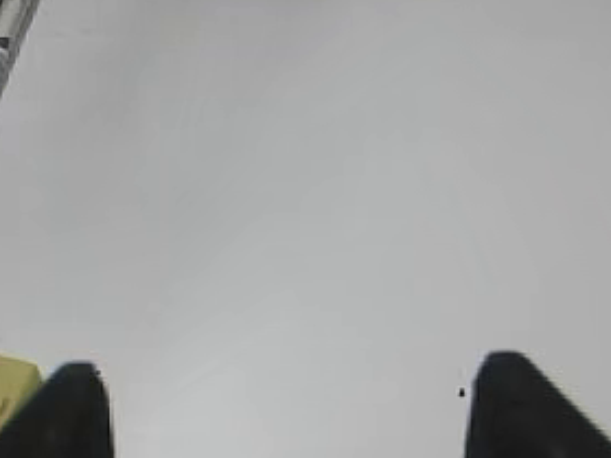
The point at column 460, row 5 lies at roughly 47.1 cm from the camera.
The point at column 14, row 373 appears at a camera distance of 35.9 cm.
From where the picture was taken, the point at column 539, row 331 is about 37.4 cm away.
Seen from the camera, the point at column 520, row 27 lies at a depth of 46.2 cm.
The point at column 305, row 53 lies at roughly 45.7 cm from the camera.
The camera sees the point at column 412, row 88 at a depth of 44.3 cm.
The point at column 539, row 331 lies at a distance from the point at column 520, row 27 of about 15.1 cm.
